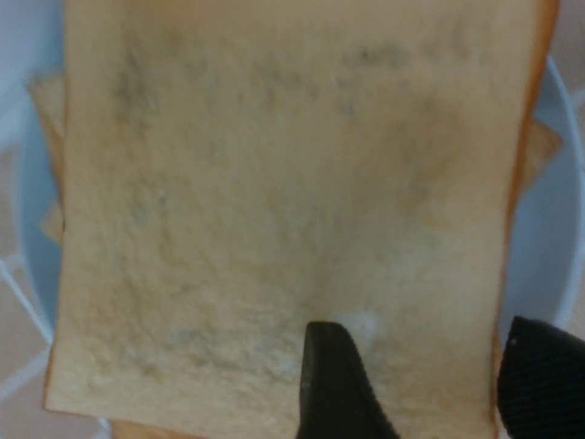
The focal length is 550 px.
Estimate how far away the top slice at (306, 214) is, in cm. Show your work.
Real size ≈ 11.2 cm
Edge pixels: (62, 202), (507, 225)
Size in pixels = √((507 - 62)² + (225 - 202)²) = 446 px
Distance = focal length × real size / size in pixels = 550 × 11.2 / 446 = 13.8 cm
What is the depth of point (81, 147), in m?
0.147
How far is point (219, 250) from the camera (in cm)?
14.2
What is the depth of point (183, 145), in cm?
14.4
